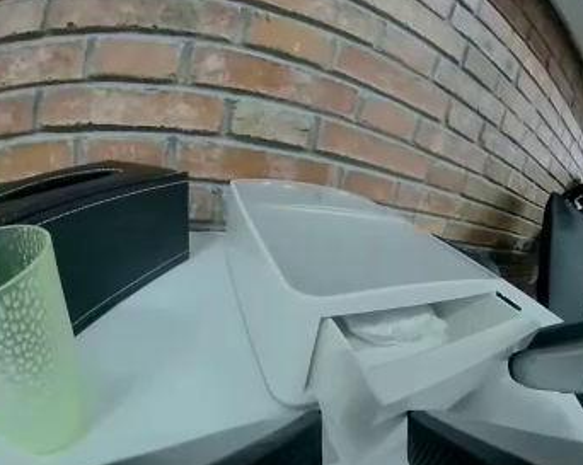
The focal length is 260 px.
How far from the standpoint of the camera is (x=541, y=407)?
0.123 metres

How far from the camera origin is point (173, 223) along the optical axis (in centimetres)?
26.2

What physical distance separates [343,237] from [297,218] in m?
0.045

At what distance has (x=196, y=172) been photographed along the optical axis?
13.93 inches

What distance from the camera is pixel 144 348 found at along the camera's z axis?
171 mm

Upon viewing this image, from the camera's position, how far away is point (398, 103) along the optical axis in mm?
389

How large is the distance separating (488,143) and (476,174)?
7.7 centimetres

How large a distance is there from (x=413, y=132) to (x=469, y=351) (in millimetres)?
415

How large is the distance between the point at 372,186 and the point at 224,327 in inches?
13.51

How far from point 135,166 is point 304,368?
10.60 inches

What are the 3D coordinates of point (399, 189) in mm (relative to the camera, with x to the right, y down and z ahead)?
(197, -86, 456)

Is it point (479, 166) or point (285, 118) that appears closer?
point (285, 118)

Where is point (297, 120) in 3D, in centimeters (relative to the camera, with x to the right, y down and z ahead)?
(0.4, -15.8, 36.5)

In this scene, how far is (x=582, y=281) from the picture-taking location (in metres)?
0.411

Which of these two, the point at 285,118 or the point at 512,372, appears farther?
the point at 285,118

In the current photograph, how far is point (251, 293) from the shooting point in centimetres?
18.7

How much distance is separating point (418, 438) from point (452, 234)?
1.952 ft

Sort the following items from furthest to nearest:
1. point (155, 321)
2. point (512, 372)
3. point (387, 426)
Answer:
point (155, 321)
point (512, 372)
point (387, 426)

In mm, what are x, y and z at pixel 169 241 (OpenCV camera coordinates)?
(-123, 6, 263)

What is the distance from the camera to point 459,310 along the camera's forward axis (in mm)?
191

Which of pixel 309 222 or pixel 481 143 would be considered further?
pixel 481 143

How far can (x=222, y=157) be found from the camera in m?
0.357

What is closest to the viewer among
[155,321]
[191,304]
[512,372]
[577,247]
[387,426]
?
[387,426]
